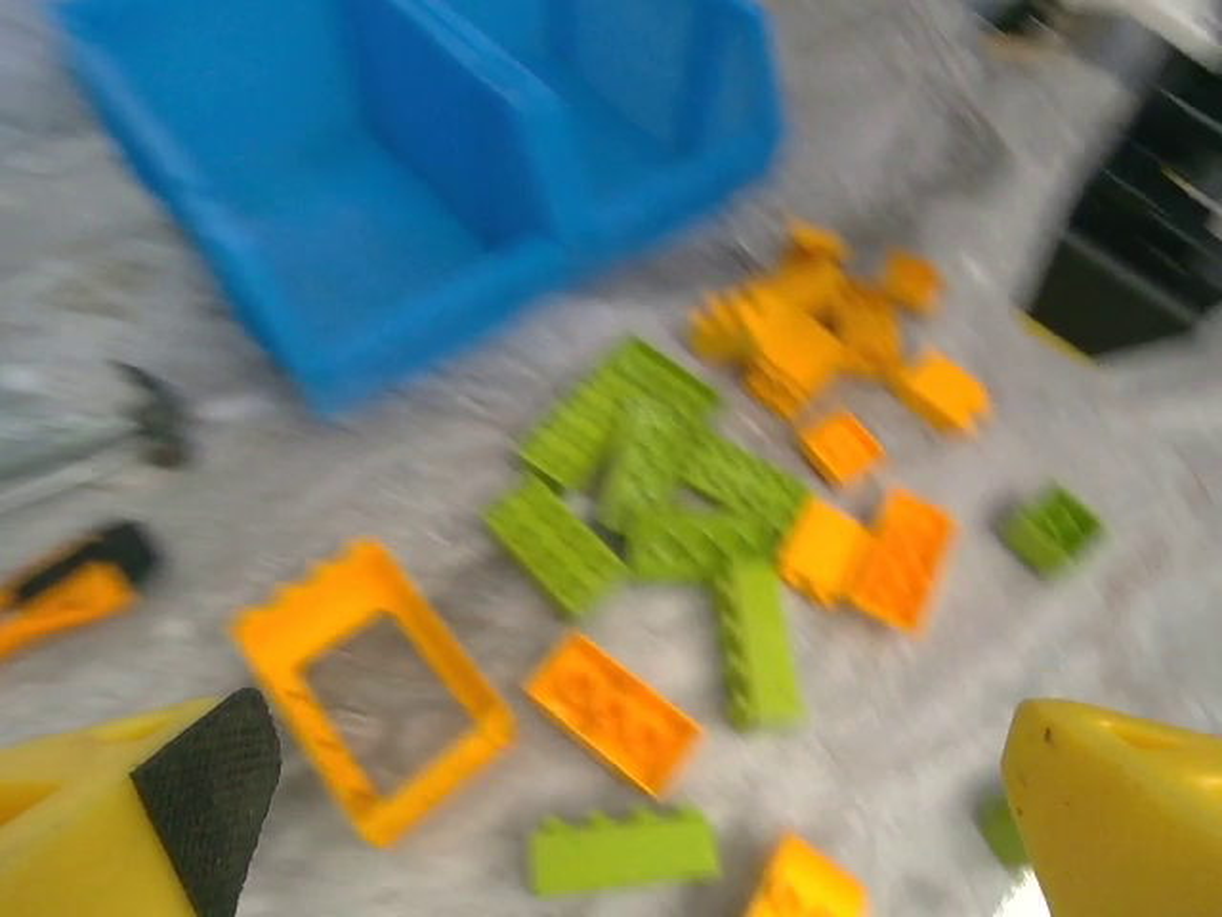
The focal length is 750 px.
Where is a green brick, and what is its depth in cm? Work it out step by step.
Position in the image: (676, 543)
Opposite edges: (627, 543), (772, 543)
Size in the image = 772 - 627 = 145 px
Physical size: about 6.7 cm
Depth = focal length * physical size / size in the image = 750 * 6.7 / 145 = 34.7 cm
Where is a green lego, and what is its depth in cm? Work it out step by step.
Position in the image: (760, 669)
Opposite edges: (748, 559), (768, 727)
Size in the image = sqrt((768 - 748)^2 + (727 - 559)^2) = 169 px
Physical size: about 6.8 cm
Depth = focal length * physical size / size in the image = 750 * 6.8 / 169 = 30.2 cm
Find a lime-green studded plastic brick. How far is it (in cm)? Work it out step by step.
Position in the image: (652, 849)
Opposite edges: (529, 860), (715, 841)
Size in the image = sqrt((715 - 529)^2 + (860 - 841)^2) = 187 px
Physical size: about 6.4 cm
Depth = focal length * physical size / size in the image = 750 * 6.4 / 187 = 25.7 cm
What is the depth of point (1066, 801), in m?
0.080
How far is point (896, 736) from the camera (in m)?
0.313
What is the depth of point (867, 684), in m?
0.324
